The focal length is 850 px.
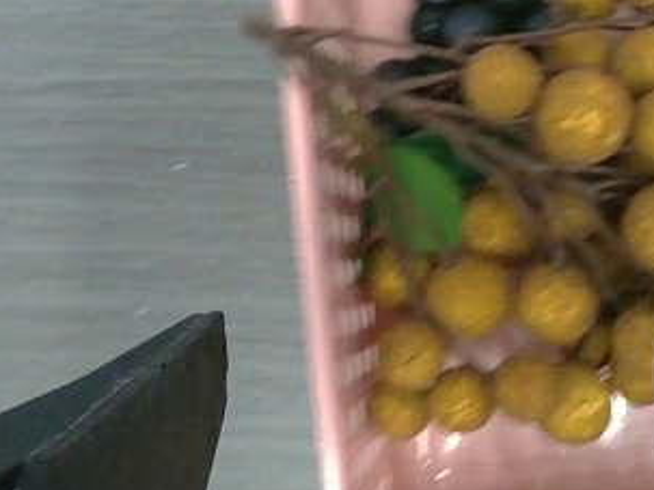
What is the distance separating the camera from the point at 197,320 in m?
0.147

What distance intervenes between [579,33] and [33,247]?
221mm

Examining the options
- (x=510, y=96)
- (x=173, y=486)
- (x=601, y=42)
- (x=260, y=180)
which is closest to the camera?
(x=173, y=486)

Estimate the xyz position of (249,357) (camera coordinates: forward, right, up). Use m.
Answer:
(0.329, -0.028, -0.042)

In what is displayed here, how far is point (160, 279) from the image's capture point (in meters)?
0.336

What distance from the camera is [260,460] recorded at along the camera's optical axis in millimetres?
327

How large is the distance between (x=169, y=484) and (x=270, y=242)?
0.205m

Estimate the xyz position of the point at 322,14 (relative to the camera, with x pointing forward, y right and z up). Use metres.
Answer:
(0.271, -0.001, 0.073)

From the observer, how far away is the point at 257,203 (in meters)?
0.330

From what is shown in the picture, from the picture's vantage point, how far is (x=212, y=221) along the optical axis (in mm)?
333

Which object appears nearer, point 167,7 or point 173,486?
point 173,486

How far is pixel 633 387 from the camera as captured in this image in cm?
24.6

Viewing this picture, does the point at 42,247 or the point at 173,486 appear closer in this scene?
the point at 173,486

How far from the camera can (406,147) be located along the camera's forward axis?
0.261 meters

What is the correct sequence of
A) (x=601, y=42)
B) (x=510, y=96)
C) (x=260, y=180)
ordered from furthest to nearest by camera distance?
(x=260, y=180), (x=601, y=42), (x=510, y=96)

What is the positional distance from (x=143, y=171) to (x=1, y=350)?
0.291 feet

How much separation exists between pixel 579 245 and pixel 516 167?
32 millimetres

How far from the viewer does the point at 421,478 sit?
312mm

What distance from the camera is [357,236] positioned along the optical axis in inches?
10.79

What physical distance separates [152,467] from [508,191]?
0.161 meters

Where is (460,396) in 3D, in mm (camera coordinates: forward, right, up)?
(258, 41, -46)

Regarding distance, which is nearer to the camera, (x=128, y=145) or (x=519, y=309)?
(x=519, y=309)

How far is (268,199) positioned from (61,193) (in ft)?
0.267
